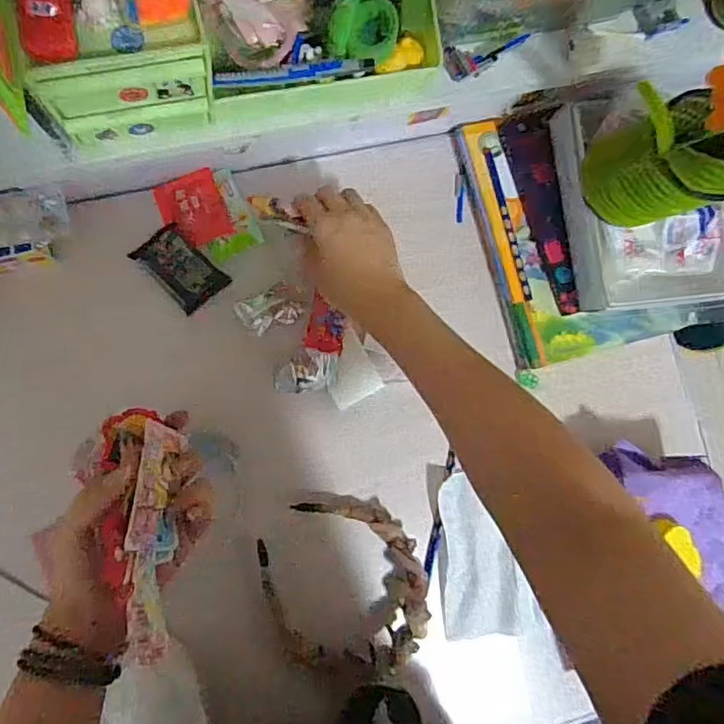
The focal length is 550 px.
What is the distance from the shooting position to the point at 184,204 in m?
0.50

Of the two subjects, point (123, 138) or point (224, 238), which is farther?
point (224, 238)

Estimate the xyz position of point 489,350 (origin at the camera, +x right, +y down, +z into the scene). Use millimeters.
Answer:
(131, -15, 600)

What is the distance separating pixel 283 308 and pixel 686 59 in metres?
0.45

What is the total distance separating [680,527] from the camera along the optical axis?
54.9cm

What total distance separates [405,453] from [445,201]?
0.27 metres

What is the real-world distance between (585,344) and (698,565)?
0.21 metres

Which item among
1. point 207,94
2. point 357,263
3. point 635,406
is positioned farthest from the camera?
point 635,406

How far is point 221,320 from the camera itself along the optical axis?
20.58 inches

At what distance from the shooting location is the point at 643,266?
53.0cm

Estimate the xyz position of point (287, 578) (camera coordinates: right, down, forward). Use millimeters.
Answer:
(-72, 199, 537)

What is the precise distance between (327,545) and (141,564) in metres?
0.21

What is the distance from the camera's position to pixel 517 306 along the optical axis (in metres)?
0.58

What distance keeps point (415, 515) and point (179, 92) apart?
0.44 m

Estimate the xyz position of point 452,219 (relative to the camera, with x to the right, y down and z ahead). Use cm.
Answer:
(9.4, -15.3, 58.3)

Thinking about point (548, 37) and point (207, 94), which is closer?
point (207, 94)

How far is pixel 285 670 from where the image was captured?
0.52 m

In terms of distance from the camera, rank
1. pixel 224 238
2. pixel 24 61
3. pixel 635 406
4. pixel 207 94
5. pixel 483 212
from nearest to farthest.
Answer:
pixel 24 61, pixel 207 94, pixel 224 238, pixel 483 212, pixel 635 406

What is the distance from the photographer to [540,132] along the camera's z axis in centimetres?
55.3

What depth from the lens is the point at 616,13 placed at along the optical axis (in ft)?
1.58

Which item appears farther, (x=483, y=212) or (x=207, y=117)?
(x=483, y=212)

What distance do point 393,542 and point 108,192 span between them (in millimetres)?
422

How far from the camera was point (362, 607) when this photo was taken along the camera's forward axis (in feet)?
1.82
